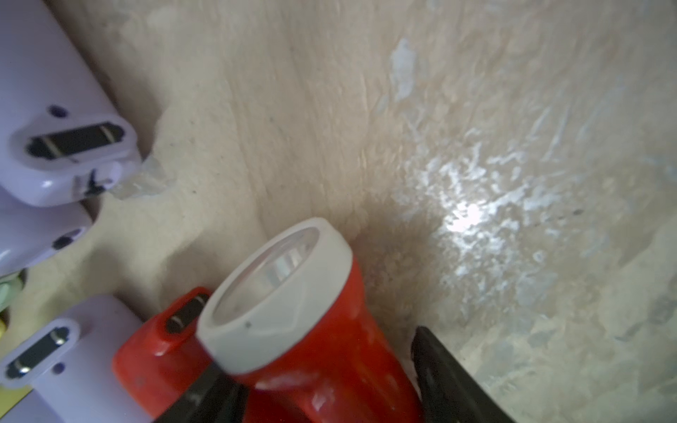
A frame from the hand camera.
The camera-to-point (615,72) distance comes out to 2.7 in.
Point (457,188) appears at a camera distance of 3.3 in.
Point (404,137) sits 3.2 in from the camera.
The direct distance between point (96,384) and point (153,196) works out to 2.8 in.
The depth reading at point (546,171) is 3.1 in.
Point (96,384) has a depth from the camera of 3.7 in.
